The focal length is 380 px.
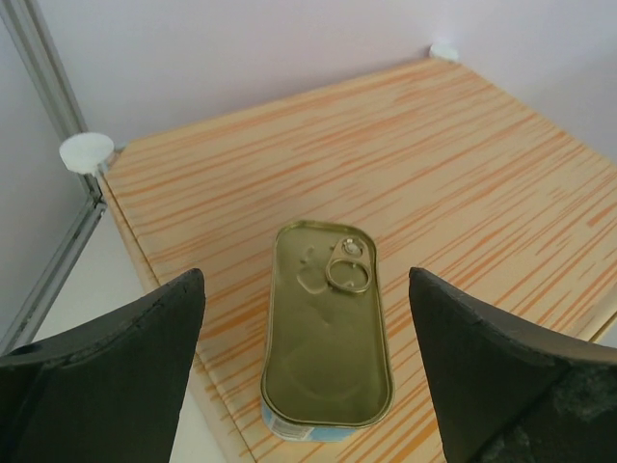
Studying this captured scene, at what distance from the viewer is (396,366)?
0.678 feet

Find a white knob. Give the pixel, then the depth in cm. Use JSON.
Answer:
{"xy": [87, 150], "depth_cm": 27.0}

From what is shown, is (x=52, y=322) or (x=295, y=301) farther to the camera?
(x=52, y=322)

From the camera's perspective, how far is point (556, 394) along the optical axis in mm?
61

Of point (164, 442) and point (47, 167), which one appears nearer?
point (164, 442)

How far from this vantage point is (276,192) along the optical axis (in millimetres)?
277

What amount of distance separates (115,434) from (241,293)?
14.1 centimetres

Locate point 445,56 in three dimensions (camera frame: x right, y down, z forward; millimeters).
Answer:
(160, -209, 442)

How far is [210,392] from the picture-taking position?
0.613 feet

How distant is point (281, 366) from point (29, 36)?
1.809ft

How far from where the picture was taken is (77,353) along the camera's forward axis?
0.232ft

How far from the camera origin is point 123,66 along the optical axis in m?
0.51

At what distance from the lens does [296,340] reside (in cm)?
16.3

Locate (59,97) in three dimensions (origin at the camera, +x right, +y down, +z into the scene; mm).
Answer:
(-363, -193, 534)

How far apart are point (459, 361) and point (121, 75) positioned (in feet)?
1.91

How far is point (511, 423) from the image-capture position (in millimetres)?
75

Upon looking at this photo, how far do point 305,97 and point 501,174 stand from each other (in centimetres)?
19.0

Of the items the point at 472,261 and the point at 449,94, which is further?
the point at 449,94

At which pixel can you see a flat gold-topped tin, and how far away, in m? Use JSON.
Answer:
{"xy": [328, 333], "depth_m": 0.167}
